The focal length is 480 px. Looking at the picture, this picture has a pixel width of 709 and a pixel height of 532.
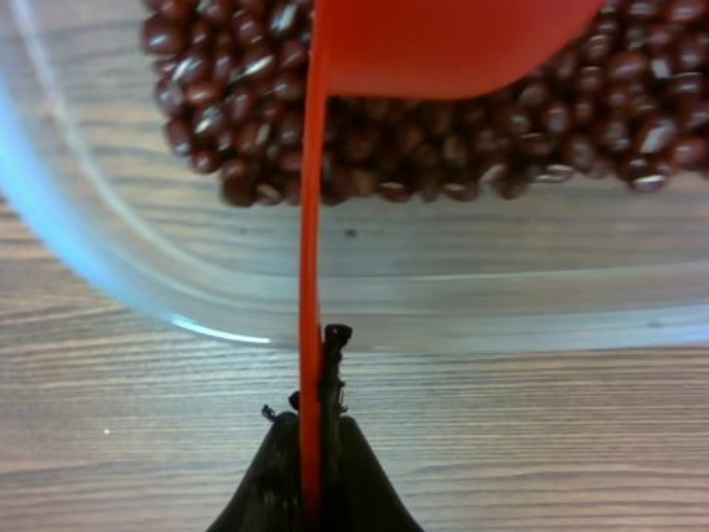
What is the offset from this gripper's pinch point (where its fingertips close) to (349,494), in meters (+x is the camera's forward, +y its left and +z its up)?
(-0.032, -0.005, 0.004)

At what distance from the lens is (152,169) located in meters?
0.141

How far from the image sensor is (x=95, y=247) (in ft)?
0.506

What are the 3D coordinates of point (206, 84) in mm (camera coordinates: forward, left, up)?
(91, 29, 35)

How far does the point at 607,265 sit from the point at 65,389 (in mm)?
211

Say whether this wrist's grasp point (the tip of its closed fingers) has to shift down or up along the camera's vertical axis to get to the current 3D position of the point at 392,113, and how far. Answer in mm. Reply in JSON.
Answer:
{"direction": "up", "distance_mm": 65}

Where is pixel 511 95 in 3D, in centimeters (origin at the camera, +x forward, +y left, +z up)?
(9.8, -3.1, 3.4)

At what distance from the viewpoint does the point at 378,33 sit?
0.092 m

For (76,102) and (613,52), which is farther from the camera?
(76,102)

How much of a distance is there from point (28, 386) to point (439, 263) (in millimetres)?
173

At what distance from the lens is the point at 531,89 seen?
3.84 inches

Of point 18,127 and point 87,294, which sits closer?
point 18,127

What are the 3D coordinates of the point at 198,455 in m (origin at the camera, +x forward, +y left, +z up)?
(0.214, 0.071, -0.087)

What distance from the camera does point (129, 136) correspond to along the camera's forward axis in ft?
0.444

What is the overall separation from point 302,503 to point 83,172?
125 millimetres

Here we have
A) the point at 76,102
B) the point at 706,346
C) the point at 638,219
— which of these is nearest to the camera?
the point at 76,102

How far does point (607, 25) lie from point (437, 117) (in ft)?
0.121

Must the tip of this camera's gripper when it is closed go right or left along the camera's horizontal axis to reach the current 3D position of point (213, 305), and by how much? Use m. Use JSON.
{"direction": "left", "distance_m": 0.045}

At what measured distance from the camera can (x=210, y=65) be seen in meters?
0.090

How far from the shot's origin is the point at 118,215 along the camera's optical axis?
149 mm

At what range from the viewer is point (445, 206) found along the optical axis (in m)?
0.149

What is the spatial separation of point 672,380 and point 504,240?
97 millimetres

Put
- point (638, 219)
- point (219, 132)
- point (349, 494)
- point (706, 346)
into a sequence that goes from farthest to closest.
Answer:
point (706, 346) → point (638, 219) → point (219, 132) → point (349, 494)

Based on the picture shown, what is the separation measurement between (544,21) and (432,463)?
18.3 cm

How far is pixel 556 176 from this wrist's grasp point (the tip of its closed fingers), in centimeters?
7.2

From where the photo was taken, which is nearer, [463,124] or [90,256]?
[463,124]

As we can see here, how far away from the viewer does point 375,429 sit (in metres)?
0.205
